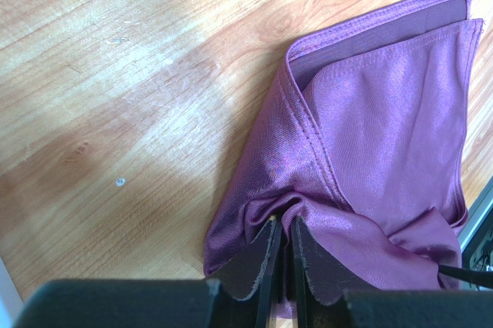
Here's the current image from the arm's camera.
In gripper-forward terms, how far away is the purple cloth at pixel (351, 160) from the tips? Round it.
5 cm

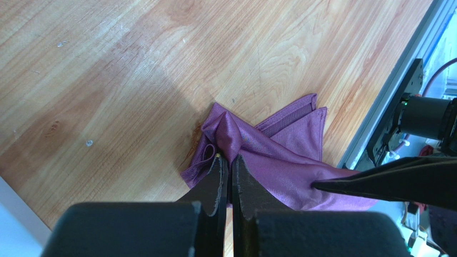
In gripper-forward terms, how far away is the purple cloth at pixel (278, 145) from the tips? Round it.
3 cm

